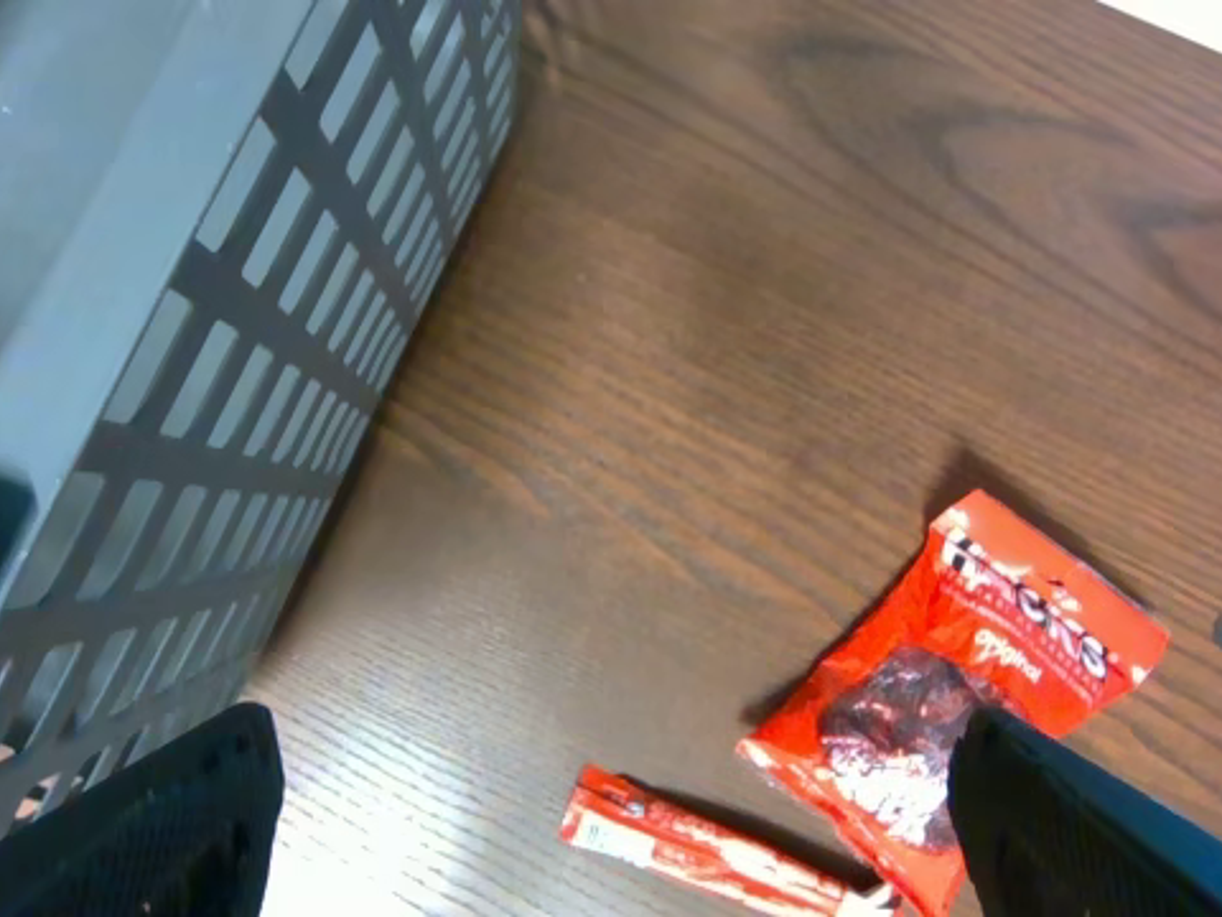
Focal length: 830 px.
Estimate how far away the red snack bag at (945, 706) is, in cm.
35.5
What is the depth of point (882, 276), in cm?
39.7
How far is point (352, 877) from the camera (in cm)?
36.1
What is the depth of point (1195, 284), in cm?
40.0
